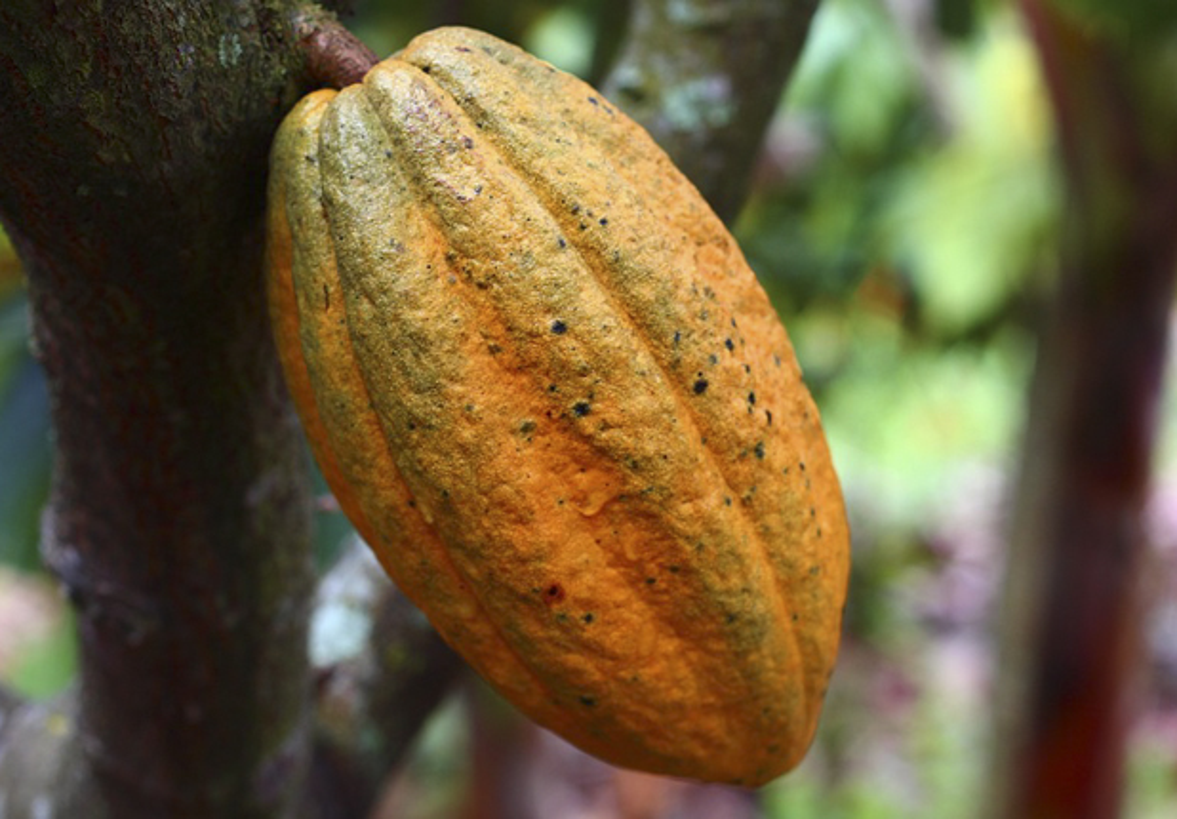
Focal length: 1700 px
Does a 6 cm opening suffice to grasp the cacao pod at (560, 406) across its width?
Options: No | Yes

No

What's the end-to-end length of the cacao pod at (560, 406)?
Options: 17 cm | 8 cm | 2 cm | 4 cm

17 cm

